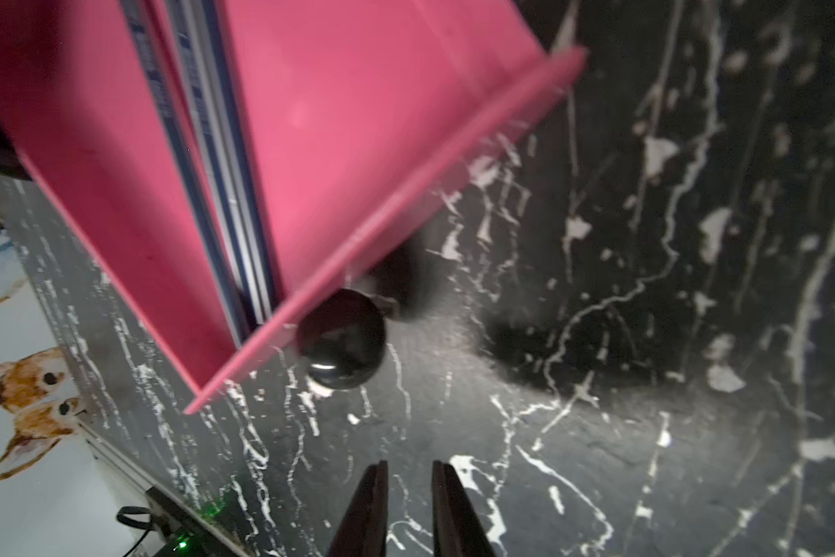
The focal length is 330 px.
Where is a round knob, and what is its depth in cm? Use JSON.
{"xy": [341, 339], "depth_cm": 9.9}
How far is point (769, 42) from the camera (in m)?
0.062
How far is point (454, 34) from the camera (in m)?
0.081
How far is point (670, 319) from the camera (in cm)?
8.3
